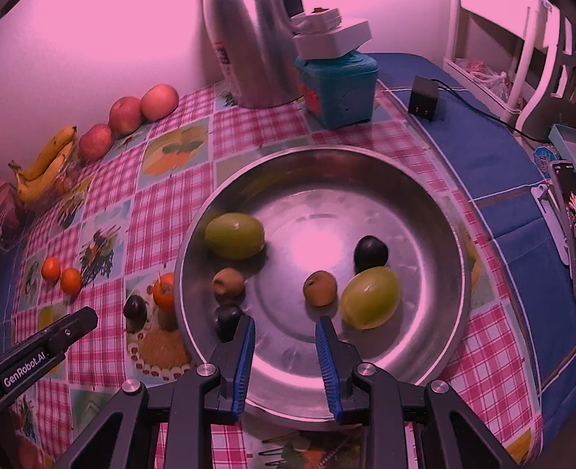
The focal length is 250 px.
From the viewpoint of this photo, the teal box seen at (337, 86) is 0.23 metres away.
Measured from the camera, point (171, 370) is 0.18 metres away.
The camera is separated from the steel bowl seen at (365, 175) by 0.22 metres.
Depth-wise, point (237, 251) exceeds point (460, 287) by 0.05 metres.
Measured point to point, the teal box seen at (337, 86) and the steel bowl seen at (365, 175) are 0.11 metres apart.
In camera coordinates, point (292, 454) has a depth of 0.13 metres.
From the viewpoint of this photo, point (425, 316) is 0.17 metres away.
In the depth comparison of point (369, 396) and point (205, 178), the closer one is point (369, 396).
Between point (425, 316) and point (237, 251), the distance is 0.16 metres.
